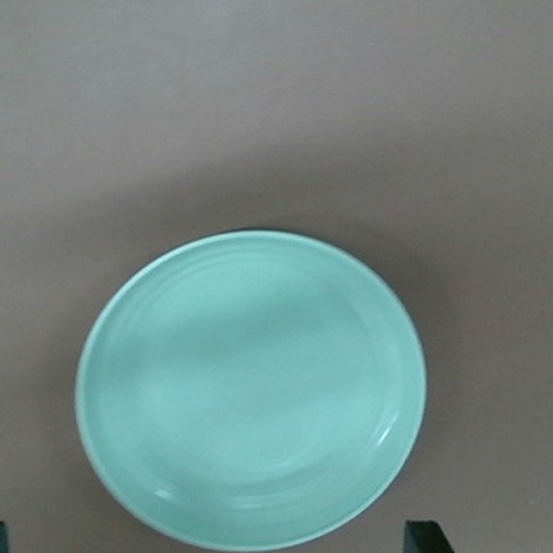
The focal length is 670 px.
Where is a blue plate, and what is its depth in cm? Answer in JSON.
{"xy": [254, 386], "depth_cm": 39.8}
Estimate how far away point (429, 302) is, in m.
0.396
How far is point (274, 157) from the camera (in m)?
0.368
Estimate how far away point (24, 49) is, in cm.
34.4
